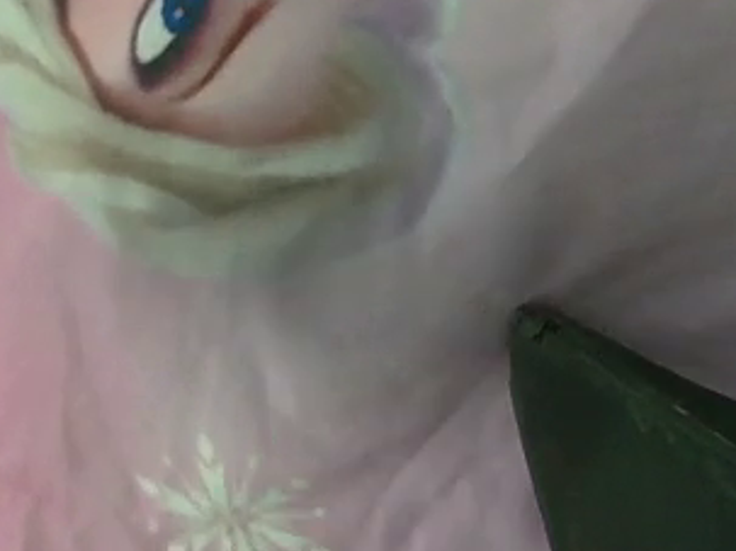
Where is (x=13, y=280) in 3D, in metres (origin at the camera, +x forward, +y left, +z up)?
(0.185, 0.064, -0.001)

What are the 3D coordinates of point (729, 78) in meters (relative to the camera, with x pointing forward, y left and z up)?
(0.116, -0.038, 0.021)

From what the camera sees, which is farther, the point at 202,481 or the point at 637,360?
the point at 202,481

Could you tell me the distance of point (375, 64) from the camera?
138mm

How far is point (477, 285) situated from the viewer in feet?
0.460

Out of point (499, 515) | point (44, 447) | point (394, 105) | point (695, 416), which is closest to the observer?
point (695, 416)

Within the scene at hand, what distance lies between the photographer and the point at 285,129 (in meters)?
0.146

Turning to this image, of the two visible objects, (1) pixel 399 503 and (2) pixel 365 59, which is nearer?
(2) pixel 365 59

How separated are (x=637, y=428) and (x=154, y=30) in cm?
9.2

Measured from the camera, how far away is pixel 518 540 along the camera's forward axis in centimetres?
16.3

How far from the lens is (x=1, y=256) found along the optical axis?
0.186 m

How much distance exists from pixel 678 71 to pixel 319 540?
0.308 ft

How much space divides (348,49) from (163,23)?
35 mm

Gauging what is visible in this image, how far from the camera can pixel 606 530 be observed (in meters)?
0.122

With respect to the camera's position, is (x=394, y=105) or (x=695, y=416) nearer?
(x=695, y=416)

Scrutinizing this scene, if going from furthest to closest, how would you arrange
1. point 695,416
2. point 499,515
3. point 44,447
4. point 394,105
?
point 44,447 > point 499,515 > point 394,105 > point 695,416

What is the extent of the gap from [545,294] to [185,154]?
5.6cm

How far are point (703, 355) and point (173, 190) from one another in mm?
76

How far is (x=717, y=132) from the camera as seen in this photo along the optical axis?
0.390 ft

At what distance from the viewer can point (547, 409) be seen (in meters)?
0.137

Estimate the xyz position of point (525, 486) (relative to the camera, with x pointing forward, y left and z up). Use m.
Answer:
(0.157, -0.021, -0.029)

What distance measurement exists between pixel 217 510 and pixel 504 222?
0.246 feet

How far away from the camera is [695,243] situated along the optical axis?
4.98 inches
